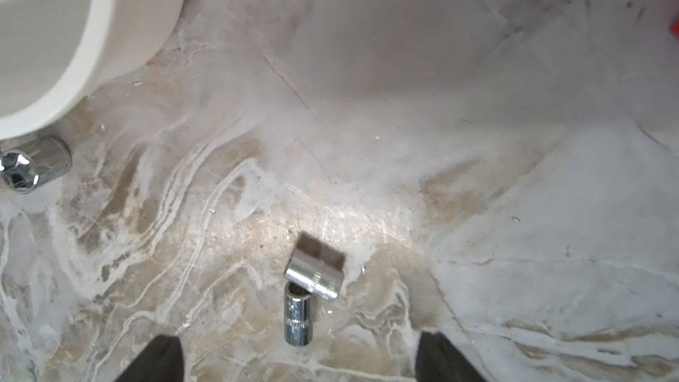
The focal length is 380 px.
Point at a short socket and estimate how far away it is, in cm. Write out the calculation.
Position in the image: (299, 300)
Edges: (298, 285), (298, 346)
Apparent span = 346 - 285 = 61 px
Actual span ≈ 2.7 cm
Depth = focal length · actual span / apparent span = 380 · 2.7 / 61 = 16.8 cm
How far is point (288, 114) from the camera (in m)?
0.158
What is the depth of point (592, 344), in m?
0.162
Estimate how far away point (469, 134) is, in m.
0.148
